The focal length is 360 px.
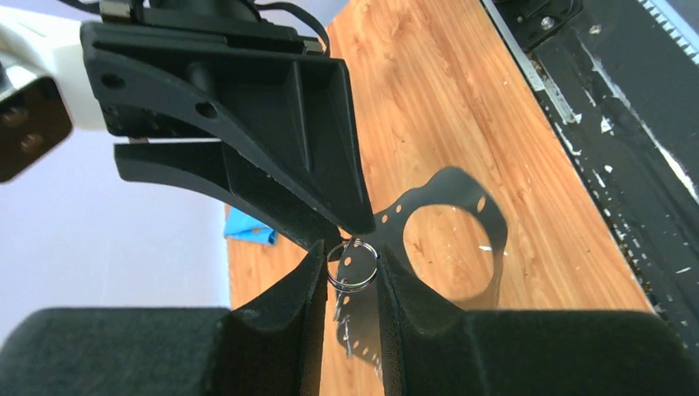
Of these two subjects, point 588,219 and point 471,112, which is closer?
point 588,219

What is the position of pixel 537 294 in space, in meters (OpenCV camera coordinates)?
(0.187, 0.096, 0.363)

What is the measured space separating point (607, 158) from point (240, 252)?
27.58 inches

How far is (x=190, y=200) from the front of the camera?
0.865 m

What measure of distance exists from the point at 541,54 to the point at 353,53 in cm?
34.3

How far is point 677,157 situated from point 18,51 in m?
0.444

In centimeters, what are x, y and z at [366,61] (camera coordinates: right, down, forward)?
(1.8, -24.3, 61.8)

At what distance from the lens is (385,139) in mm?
553

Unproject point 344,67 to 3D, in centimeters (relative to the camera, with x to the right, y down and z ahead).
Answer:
(-0.5, -6.2, 16.3)

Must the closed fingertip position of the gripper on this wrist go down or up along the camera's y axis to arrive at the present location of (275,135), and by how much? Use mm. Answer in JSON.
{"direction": "up", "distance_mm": 46}

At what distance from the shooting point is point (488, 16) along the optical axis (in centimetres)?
46.3

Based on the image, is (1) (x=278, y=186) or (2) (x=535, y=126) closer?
(1) (x=278, y=186)

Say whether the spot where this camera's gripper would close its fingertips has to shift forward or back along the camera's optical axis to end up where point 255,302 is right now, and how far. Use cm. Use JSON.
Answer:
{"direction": "back", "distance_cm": 6.3}

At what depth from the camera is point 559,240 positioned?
359 mm

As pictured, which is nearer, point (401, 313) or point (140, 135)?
point (401, 313)

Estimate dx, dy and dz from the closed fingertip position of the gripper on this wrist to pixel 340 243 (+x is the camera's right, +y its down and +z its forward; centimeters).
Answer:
(-0.7, 0.3, 3.0)

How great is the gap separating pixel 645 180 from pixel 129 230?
0.845 m

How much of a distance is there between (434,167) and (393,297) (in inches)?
15.94

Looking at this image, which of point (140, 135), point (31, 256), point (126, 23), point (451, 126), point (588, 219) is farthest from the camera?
point (31, 256)

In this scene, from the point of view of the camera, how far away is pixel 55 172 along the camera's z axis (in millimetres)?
685

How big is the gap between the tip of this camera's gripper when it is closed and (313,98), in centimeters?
7.1

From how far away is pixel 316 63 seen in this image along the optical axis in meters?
0.158

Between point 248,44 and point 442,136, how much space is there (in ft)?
1.201

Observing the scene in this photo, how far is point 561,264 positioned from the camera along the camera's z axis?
35.3cm

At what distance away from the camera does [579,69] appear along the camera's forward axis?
14.72 inches

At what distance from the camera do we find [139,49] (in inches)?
4.96

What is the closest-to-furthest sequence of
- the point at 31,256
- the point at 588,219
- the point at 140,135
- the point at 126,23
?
the point at 126,23
the point at 140,135
the point at 588,219
the point at 31,256
